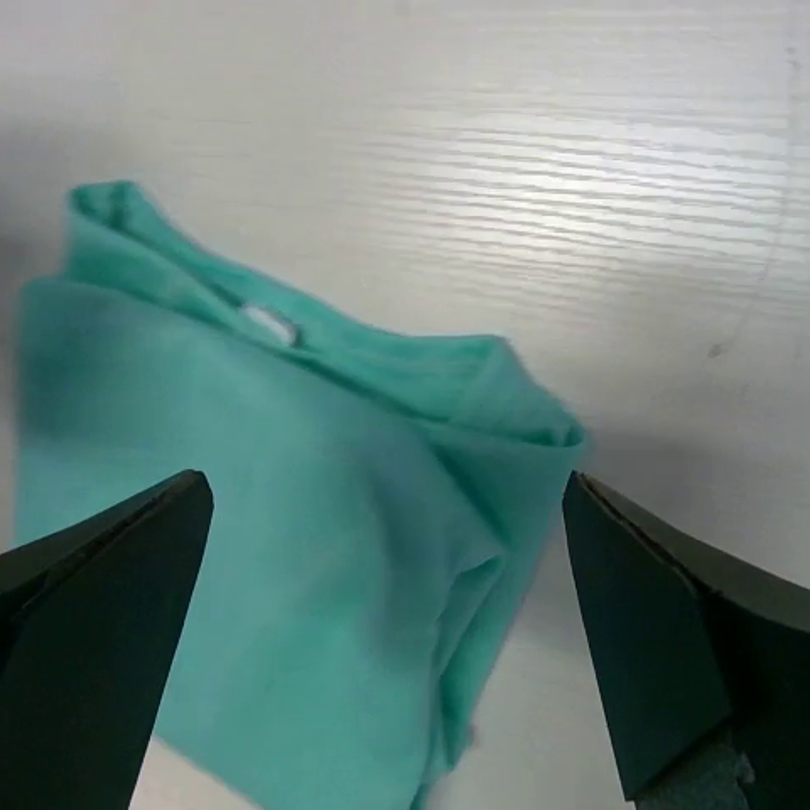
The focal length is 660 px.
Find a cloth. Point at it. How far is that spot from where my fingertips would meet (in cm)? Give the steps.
Where the fingertips would meet: at (385, 488), depth ≈ 14.9 cm
Cloth: at (385, 468), depth ≈ 24.7 cm
Forward = object depth - fingertip depth = 24.7 - 14.9 = 9.8 cm
Right of the fingertips ≈ -0.4 cm
Down from the fingertips ≈ 0.3 cm
Straight-line distance = √(forward² + right² + down²) = √(9.8² + (-0.4)² + 0.3²) = 9.8 cm
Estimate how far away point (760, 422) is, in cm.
20.9
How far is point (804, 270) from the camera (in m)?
0.197
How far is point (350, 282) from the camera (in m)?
0.247
